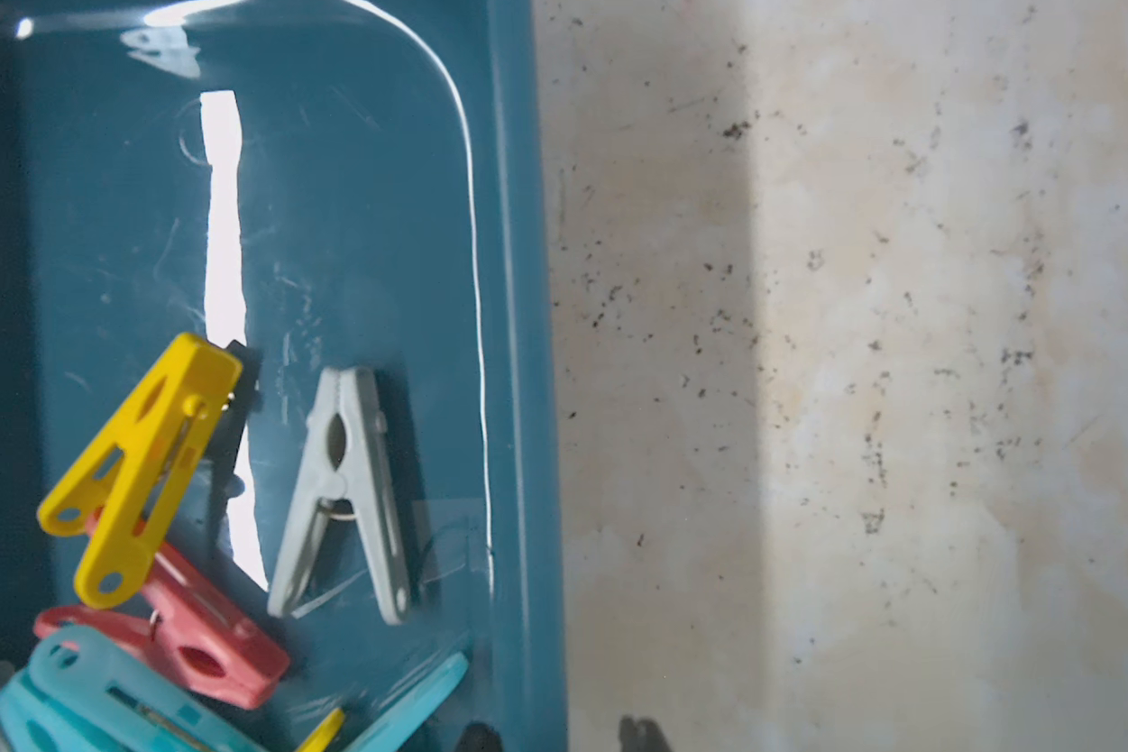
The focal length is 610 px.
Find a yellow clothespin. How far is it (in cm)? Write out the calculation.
Location: (145, 450)
Endpoints: (89, 445), (185, 490)
Apparent size = √((185 - 89)² + (490 - 445)²) = 106 px
Real size ≈ 2.3 cm
Depth = focal length · real size / apparent size = 610 · 2.3 / 106 = 13.2 cm
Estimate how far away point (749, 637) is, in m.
0.15
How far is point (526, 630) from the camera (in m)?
0.08
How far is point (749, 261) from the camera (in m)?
0.14
